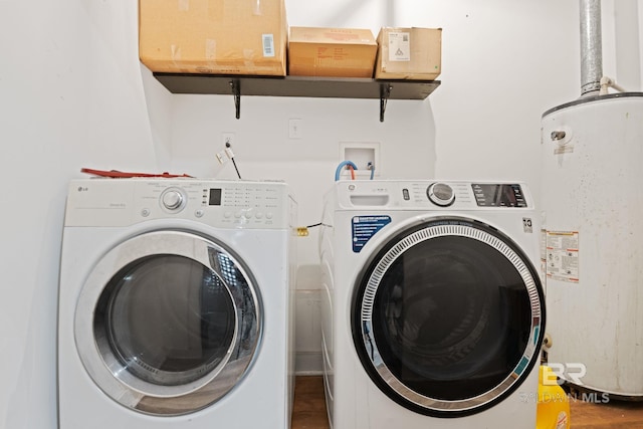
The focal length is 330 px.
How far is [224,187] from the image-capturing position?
38.9 inches

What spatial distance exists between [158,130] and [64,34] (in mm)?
639

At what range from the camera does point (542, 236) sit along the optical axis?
1.62 m

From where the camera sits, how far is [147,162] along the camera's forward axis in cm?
150

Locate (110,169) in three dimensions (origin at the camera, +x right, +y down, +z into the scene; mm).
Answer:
(-794, -170, 1220)

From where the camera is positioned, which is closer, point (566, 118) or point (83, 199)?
point (83, 199)

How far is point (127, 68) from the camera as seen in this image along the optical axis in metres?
1.34

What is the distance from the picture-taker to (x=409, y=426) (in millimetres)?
1006

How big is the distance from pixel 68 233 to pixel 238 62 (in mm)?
970

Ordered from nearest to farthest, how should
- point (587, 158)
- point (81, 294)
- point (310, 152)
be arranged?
point (81, 294) → point (587, 158) → point (310, 152)

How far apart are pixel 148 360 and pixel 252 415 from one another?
13.7 inches

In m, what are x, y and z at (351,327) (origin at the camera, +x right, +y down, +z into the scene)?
(0.09, 0.35, 1.01)

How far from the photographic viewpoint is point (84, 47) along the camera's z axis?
1.09 meters

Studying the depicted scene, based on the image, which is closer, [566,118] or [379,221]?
[379,221]

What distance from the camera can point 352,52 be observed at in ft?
5.07

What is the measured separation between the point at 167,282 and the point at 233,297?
0.71 feet

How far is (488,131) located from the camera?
6.33 ft

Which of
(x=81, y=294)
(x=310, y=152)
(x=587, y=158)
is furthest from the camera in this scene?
(x=310, y=152)

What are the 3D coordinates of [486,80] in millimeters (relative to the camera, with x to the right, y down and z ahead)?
(983, -794, 1933)

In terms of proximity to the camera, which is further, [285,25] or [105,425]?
[285,25]

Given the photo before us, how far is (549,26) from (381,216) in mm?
1903

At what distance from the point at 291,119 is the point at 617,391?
198 cm

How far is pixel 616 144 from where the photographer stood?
54.1 inches
